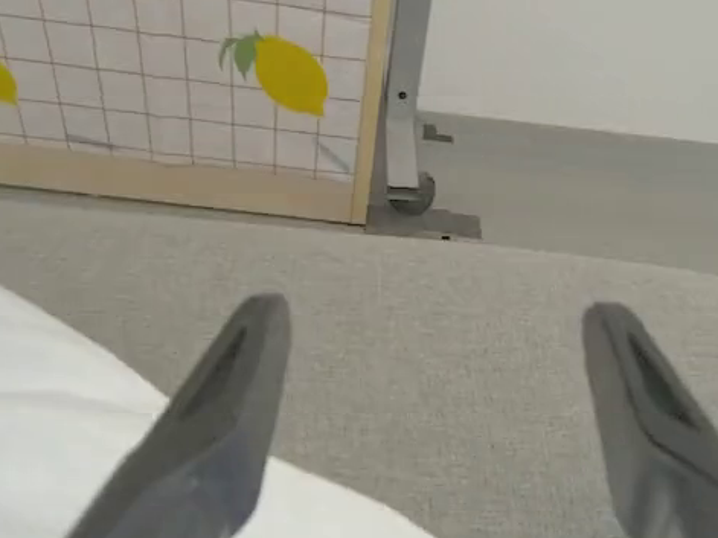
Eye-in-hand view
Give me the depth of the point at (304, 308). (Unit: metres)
About 0.349 m.
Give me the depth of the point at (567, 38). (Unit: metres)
About 0.950 m.
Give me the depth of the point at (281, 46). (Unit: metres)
About 0.814 m.
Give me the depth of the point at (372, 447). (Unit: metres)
About 0.291 m.
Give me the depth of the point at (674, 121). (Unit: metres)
About 1.019 m.
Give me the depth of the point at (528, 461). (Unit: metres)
About 0.295 m.
